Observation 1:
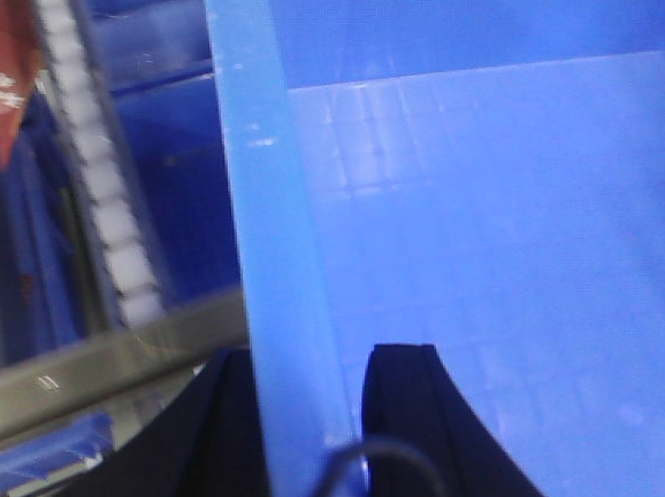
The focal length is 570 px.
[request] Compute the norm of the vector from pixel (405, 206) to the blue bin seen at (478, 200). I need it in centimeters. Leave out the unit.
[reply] 3.7
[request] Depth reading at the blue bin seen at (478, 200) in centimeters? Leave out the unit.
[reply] 29.3
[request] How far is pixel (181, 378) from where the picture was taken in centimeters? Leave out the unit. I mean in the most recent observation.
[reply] 37.9
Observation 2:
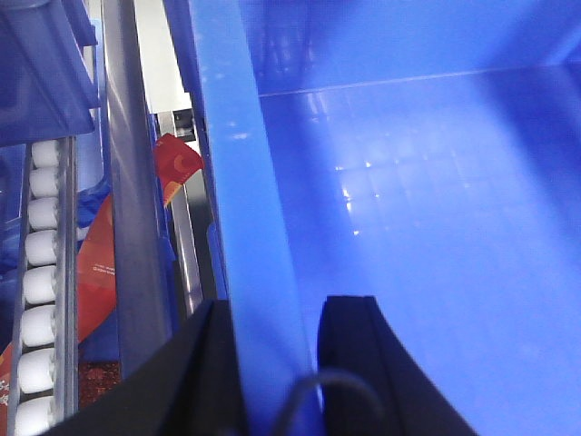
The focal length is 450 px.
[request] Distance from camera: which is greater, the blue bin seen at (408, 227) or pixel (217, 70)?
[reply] blue bin seen at (408, 227)
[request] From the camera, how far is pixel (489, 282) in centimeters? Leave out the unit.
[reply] 27.6
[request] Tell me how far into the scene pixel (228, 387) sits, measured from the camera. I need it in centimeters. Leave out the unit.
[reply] 8.4
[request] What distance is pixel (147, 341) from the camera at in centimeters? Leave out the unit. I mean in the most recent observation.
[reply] 32.9
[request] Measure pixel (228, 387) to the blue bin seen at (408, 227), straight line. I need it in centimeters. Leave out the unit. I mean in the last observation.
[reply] 22.4
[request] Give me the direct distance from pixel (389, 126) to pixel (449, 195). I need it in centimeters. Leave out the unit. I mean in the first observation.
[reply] 5.2
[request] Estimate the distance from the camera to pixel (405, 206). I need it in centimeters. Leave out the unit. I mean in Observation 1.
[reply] 29.4
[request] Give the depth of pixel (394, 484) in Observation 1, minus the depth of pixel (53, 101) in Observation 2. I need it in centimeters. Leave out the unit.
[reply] -35.3
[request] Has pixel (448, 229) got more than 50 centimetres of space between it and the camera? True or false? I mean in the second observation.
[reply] False.
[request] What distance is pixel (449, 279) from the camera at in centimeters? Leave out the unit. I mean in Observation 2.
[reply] 27.5
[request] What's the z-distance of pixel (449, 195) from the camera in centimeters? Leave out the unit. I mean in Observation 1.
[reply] 29.3
